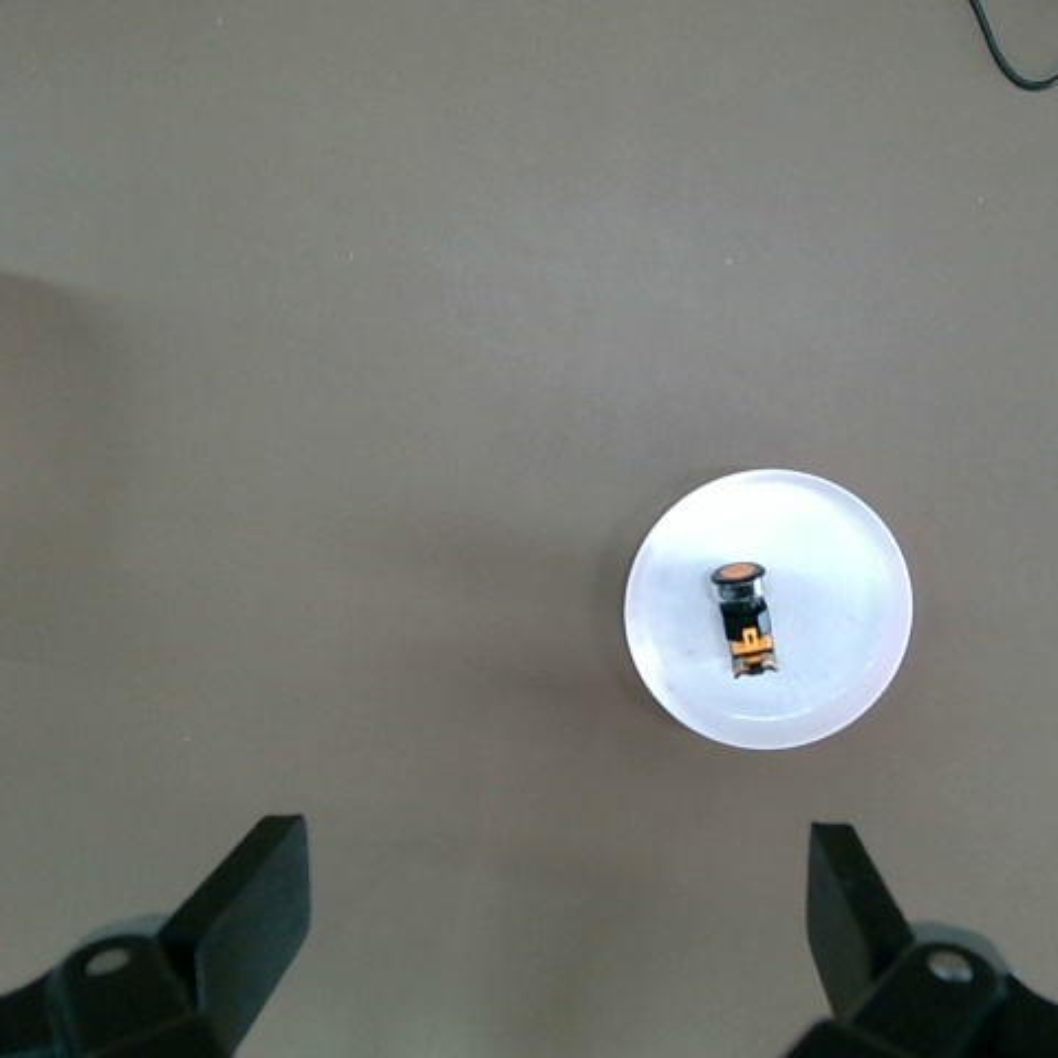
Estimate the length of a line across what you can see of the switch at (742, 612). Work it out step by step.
Real span ≈ 7.2 cm
Opposite edges: (736, 562), (751, 674)
Apparent span = √((751 − 736)² + (674 − 562)²) = 113 px
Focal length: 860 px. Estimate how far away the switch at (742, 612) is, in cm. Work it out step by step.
Distance = focal length × real span ÷ apparent span = 860 × 7.2 ÷ 113 = 54.8 cm
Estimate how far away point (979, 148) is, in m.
0.525
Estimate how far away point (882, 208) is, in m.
0.532
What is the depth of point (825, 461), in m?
0.555
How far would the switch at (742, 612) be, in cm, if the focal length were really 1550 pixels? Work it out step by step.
Distance = focal length × real span ÷ apparent span = 1550 × 7.2 ÷ 113 = 98.8 cm
